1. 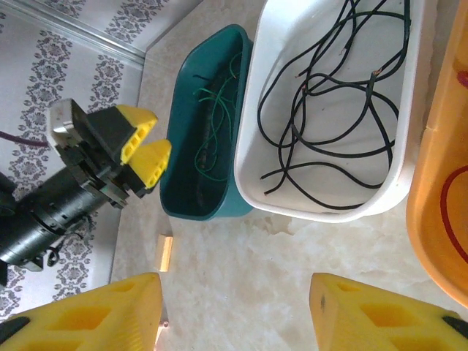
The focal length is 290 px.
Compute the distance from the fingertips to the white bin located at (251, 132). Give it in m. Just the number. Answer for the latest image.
0.230
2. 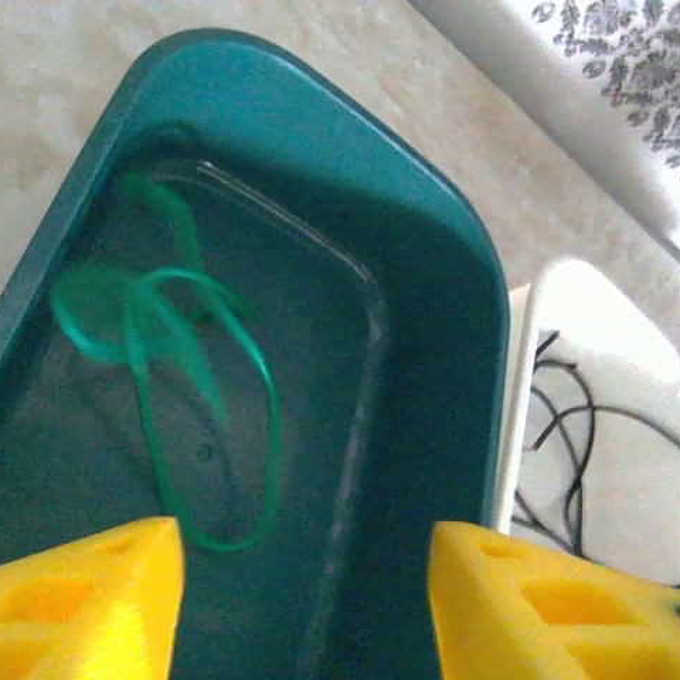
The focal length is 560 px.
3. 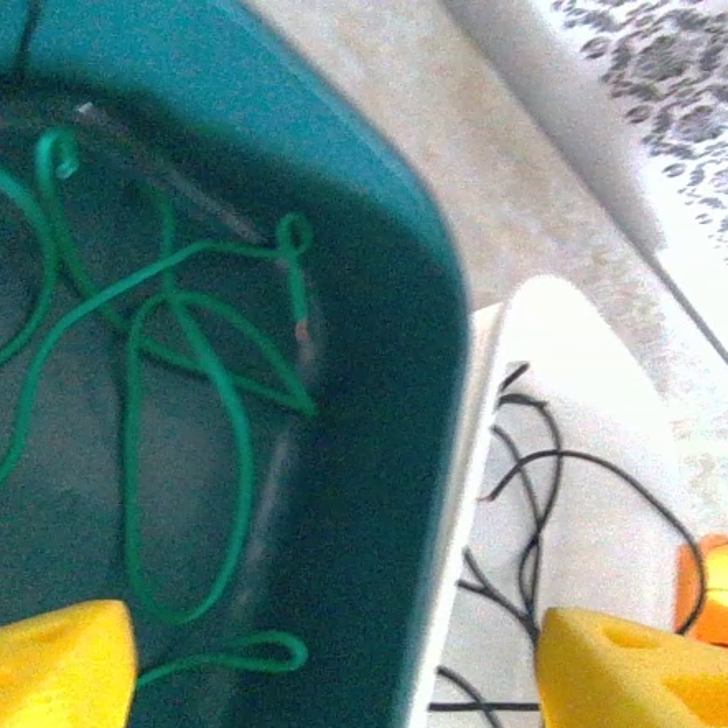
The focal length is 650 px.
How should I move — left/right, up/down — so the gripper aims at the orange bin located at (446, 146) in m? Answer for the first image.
0.130 right; 0.014 up
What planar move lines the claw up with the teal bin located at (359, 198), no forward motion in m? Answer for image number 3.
0.008 right; 0.039 up
